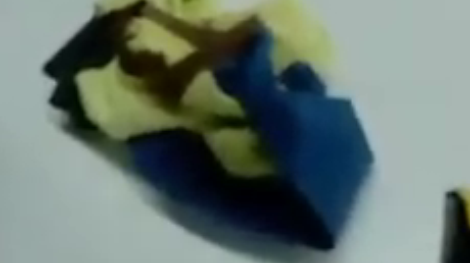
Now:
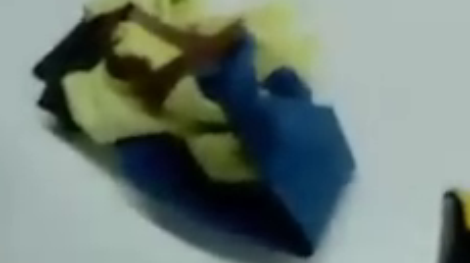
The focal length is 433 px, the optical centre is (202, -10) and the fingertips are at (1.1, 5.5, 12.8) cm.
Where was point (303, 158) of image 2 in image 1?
[322, 151]
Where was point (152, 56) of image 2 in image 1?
[167, 51]
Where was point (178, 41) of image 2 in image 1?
[192, 37]
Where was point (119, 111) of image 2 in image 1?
[133, 107]
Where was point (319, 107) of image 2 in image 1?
[336, 100]
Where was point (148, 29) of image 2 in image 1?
[161, 25]
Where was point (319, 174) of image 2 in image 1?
[339, 167]
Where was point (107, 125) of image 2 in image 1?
[121, 121]
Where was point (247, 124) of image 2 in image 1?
[265, 118]
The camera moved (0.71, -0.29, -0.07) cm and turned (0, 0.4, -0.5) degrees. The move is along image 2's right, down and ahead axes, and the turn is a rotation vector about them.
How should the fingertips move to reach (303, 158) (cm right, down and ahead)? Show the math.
Match in image 1: (322, 151)
Lens distortion: too large to triangulate
Depth ≈ 19.4 cm
Right of the camera ≈ 4.9 cm
Down from the camera ≈ 8.1 cm
Offset = (right, down, depth) - fingertips = (4.9, 8.1, 19.4) - (1.1, 5.5, 12.8) = (3.8, 2.6, 6.6) cm
Between the fingers? no
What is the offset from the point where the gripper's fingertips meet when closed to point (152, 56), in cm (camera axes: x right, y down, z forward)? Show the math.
Match in image 1: (167, 51)
Lens distortion: too large to triangulate
Depth ≈ 26.8 cm
Right of the camera = (x - centre x) * depth / focal length = (152 - 202) * 26.8 / 433 = -3.1 cm
Down from the camera = (y - centre y) * depth / focal length = (56 - (-10)) * 26.8 / 433 = 4.1 cm
Offset = (right, down, depth) - fingertips = (-3.1, 4.1, 26.8) - (1.1, 5.5, 12.8) = (-4.2, -1.4, 14.0) cm
Between the fingers? no
